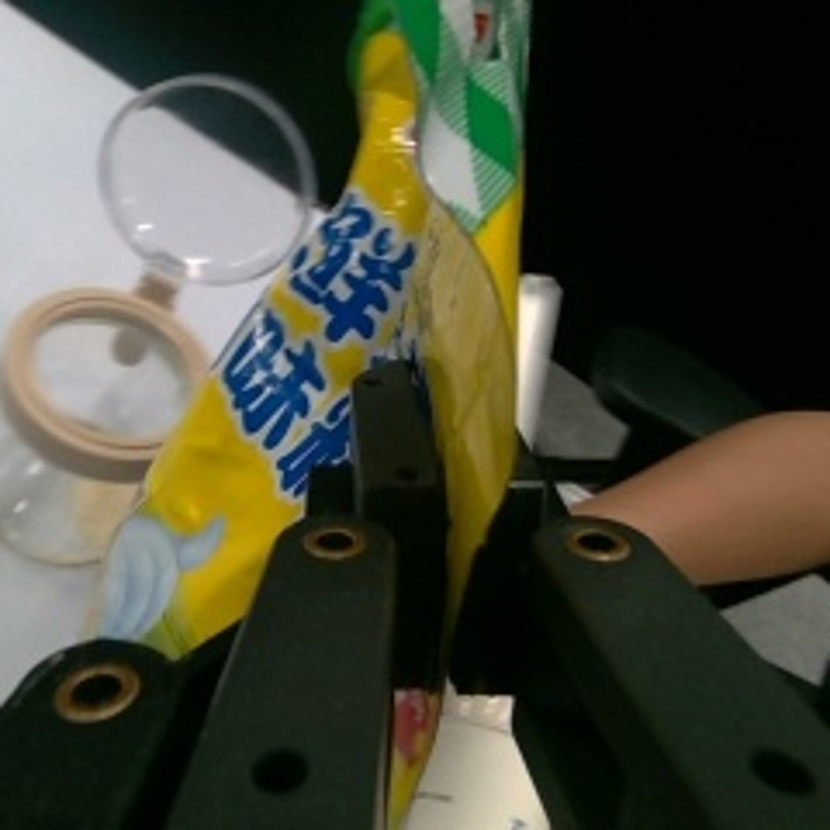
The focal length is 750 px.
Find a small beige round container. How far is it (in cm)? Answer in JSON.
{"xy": [102, 371], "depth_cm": 32.9}
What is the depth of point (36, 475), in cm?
34.0
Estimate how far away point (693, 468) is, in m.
0.382
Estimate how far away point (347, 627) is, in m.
0.063
